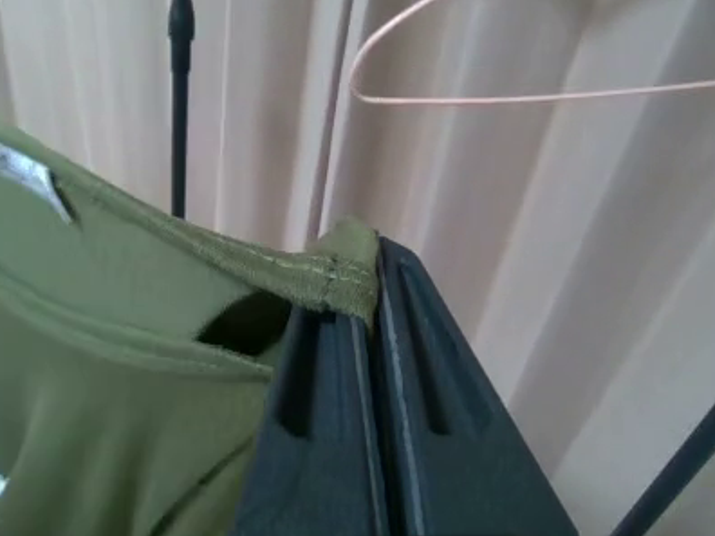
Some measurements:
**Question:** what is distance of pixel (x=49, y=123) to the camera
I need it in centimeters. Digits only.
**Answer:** 124.0

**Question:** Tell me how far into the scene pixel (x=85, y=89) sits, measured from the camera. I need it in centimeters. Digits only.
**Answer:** 106.2

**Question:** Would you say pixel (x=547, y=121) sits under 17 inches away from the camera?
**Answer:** No

